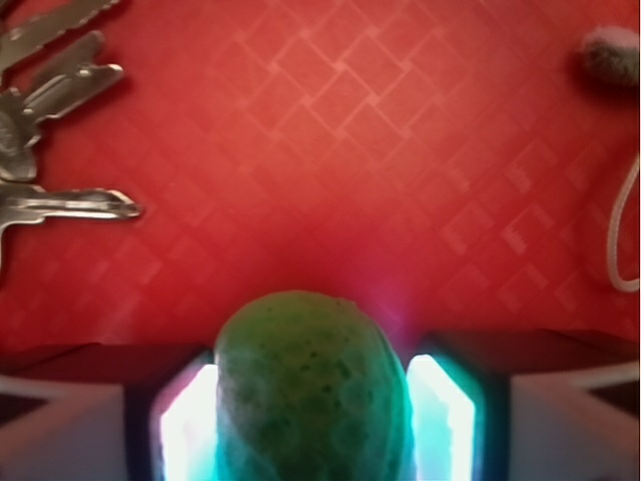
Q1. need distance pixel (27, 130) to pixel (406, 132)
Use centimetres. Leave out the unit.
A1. 7.8

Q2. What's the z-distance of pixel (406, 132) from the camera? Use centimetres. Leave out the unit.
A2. 6.4

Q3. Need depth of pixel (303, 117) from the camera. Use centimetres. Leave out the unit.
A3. 6.4

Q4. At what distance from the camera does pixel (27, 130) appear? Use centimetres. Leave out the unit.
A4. 6.4

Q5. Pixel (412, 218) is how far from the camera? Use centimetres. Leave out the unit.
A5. 6.6

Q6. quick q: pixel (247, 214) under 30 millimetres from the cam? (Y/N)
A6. N

